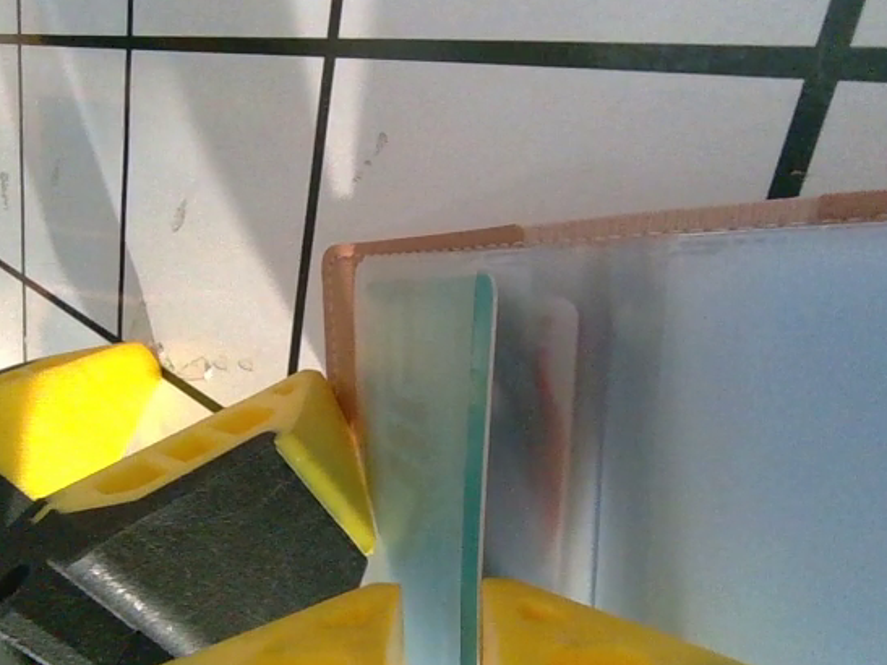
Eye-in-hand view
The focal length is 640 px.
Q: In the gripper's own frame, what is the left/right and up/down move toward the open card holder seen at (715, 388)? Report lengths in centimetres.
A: right by 3.8 cm / up by 3.2 cm
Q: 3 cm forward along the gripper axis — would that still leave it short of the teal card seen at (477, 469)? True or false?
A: false
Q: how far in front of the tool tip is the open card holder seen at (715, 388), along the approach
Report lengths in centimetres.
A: 1.1 cm
